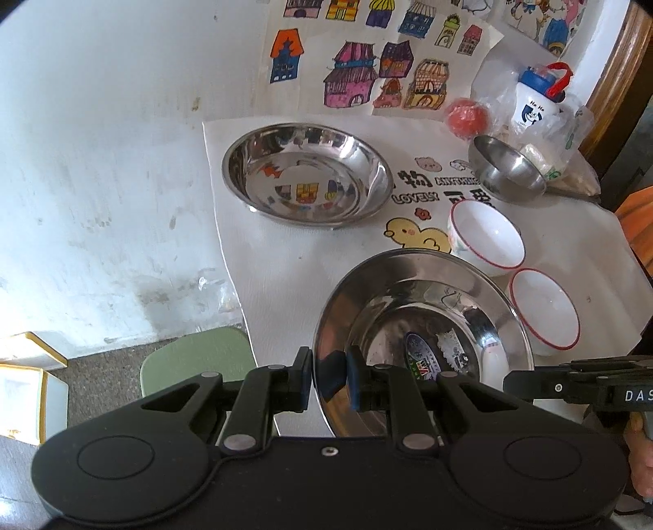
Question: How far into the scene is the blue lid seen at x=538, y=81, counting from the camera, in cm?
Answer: It's roughly 37.0 cm from the lens.

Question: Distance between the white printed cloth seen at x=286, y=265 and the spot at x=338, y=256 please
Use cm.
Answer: ~4.5 cm

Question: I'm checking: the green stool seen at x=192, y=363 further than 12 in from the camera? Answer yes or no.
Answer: Yes.

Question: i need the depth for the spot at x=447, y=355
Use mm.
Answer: Roughly 187 mm from the viewpoint.

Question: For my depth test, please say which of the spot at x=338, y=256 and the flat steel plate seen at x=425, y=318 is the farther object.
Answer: I think the spot at x=338, y=256.

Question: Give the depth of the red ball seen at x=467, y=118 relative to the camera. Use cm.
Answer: Estimated at 40.8 cm.

